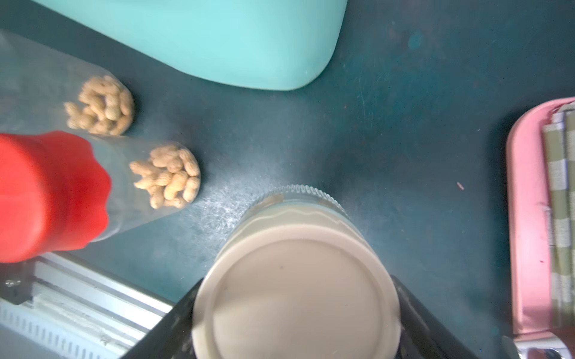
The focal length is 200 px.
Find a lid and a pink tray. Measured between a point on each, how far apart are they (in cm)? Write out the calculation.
Lid: at (298, 296), depth ≈ 7.2 cm
Pink tray: at (526, 157), depth ≈ 17.9 cm
Gap across the image ≈ 21.1 cm
Depth gap = 17.9 - 7.2 = 10.7 cm
Distance = √(gap across the image² + depth gap²) = √(21.1² + 10.7²) = 23.7 cm
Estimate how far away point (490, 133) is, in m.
0.187
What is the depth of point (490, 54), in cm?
18.3
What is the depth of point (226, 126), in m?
0.225
